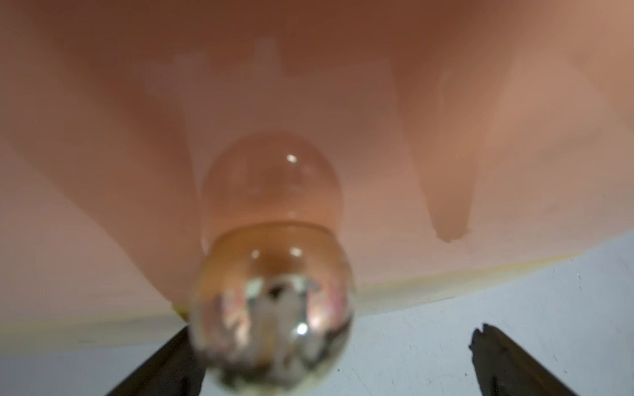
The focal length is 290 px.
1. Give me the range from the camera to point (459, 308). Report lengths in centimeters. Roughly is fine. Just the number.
26
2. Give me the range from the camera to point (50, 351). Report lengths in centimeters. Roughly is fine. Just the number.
21
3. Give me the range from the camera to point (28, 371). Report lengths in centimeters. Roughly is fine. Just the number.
21
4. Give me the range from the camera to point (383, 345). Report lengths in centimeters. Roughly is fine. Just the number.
24
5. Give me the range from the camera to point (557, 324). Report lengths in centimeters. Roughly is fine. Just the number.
26
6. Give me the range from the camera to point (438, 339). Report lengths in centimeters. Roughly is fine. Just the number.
25
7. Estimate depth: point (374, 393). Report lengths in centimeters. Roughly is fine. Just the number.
23
